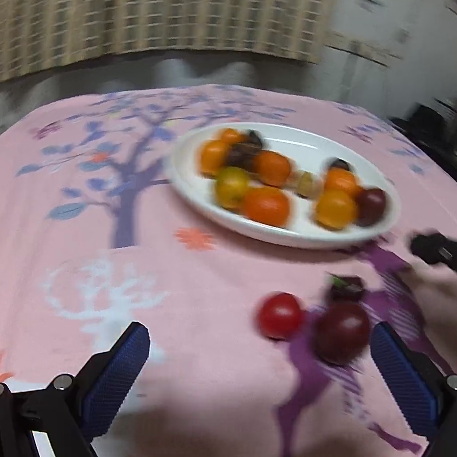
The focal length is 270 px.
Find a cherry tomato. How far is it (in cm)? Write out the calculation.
Pixel: (279, 318)
Edge pixels: (255, 316), (303, 316)
Size in the image = 303 − 255 = 48 px
Physical size ≈ 2.9 cm
Depth = focal length × physical size ÷ size in the image = 270 × 2.9 ÷ 48 = 16.3 cm
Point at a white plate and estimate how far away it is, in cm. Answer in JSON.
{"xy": [310, 150], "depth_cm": 36.9}
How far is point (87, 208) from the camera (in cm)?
22.8
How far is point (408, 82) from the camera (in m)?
1.053
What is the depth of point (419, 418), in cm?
6.2
